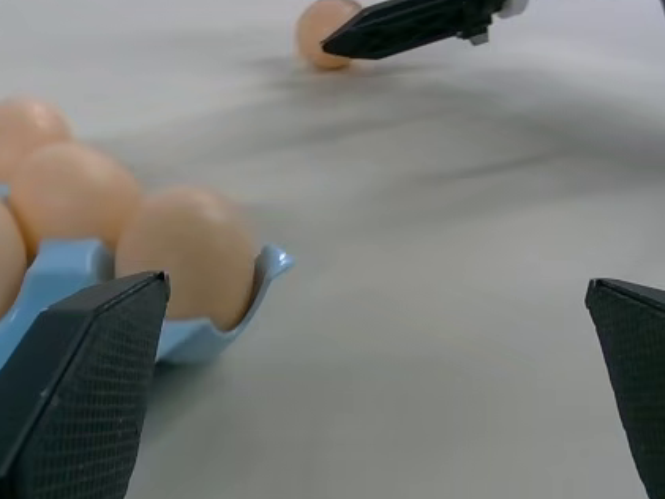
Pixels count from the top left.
closer: the spot at 299,75 or the spot at 662,400: the spot at 662,400
the spot at 204,378 vs the spot at 649,411 farther: the spot at 204,378
